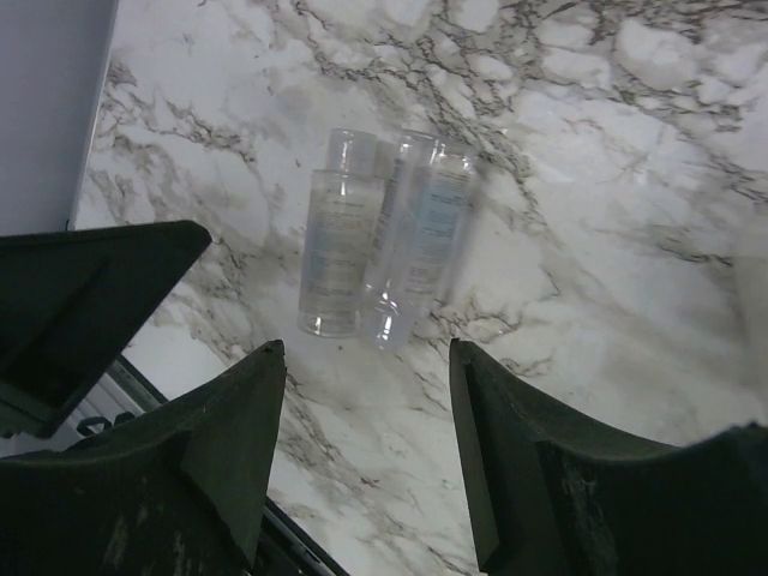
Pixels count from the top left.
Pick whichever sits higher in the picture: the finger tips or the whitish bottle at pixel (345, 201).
In the picture, the whitish bottle at pixel (345, 201) appears higher than the finger tips.
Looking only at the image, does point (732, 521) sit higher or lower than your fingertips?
Point (732, 521) is lower in the image.
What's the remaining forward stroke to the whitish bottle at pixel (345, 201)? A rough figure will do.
12 centimetres more.
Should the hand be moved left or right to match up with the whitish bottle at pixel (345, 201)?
I'm going with left.
